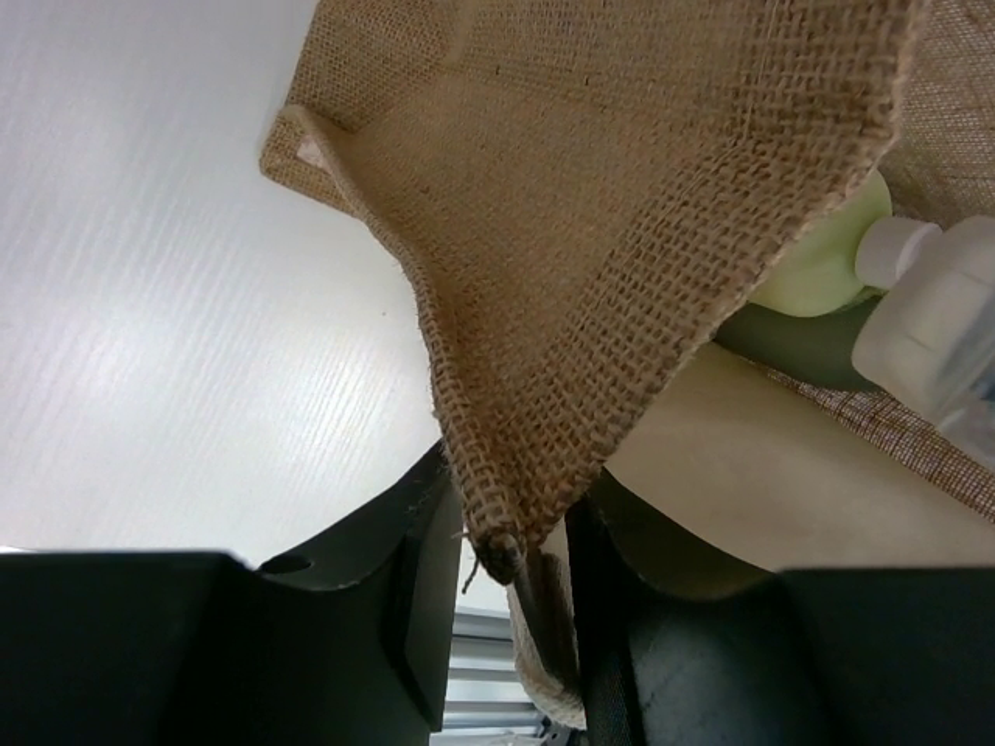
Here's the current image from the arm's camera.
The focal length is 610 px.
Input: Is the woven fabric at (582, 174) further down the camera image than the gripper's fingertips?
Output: no
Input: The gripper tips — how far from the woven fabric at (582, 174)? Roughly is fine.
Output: 67 mm
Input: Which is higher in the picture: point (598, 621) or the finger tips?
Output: the finger tips
